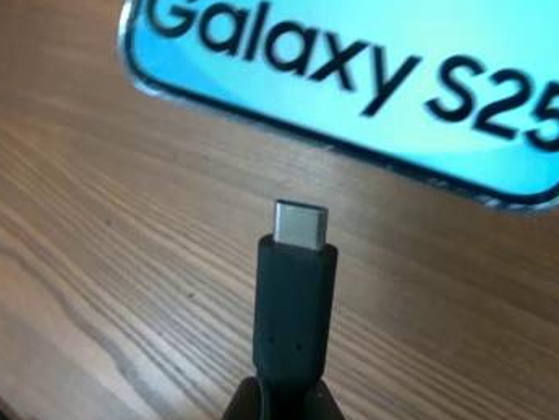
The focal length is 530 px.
Can you tell how much farther the camera is from pixel (323, 171) than from pixel (274, 338)? Tell me briefly.

Just about 10.1 inches.

Can you tell how much farther the camera is from pixel (25, 133) than from pixel (177, 276)? Tell me briefly.

Just about 4.1 inches.

Can you tell how much farther the camera is from pixel (154, 317) than from pixel (498, 294)? Tell me briefly.

Just about 4.3 inches.

Estimate the distance from the camera to pixel (88, 338). Tell me briefly.

16.7 inches from the camera.

